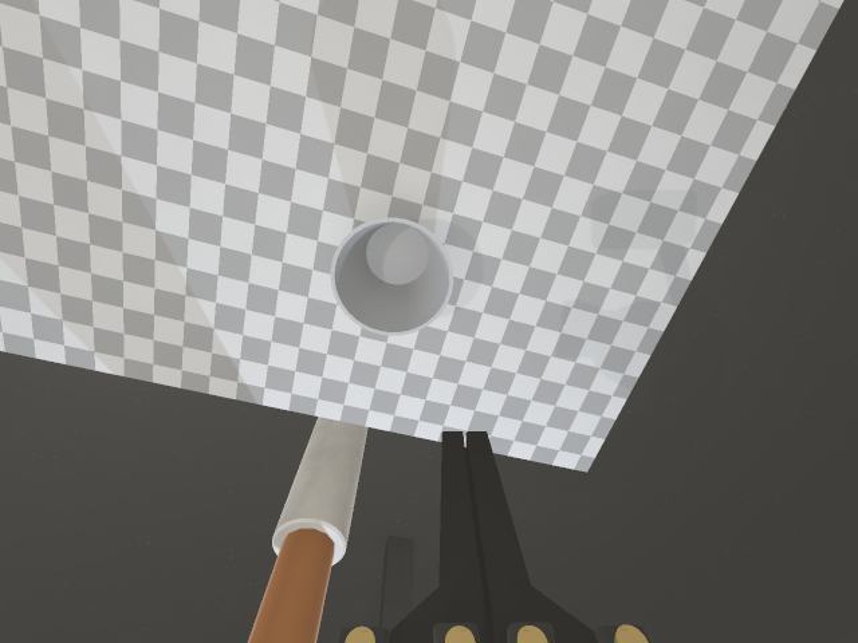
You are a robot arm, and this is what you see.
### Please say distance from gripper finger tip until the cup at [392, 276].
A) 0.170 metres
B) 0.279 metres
B

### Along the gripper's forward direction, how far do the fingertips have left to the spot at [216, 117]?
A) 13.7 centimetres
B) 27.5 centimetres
B

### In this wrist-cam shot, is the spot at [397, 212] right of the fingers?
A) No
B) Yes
A

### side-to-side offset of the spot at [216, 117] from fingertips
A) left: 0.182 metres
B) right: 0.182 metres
A

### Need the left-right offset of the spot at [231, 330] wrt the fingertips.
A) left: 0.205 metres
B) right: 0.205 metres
A

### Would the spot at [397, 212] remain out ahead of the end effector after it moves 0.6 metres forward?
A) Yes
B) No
B

